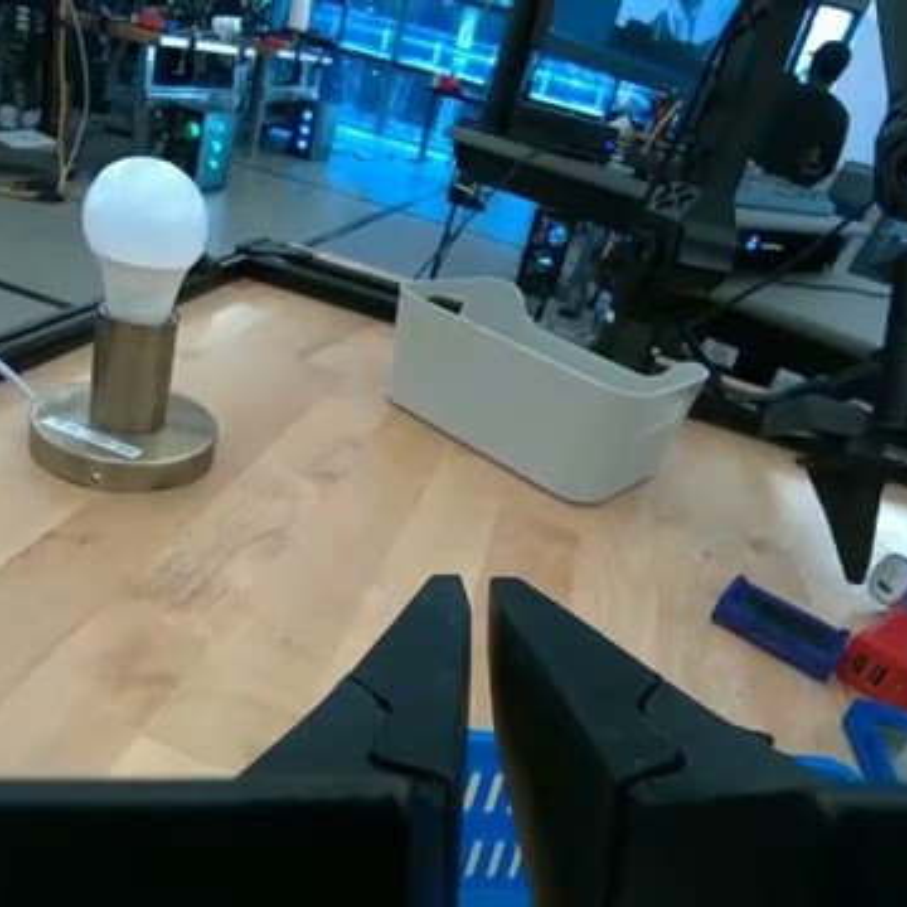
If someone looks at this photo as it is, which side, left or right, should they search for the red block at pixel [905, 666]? Right.
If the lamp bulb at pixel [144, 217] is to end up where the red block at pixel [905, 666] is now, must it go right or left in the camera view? Right.
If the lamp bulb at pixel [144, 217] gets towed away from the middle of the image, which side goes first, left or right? Left.
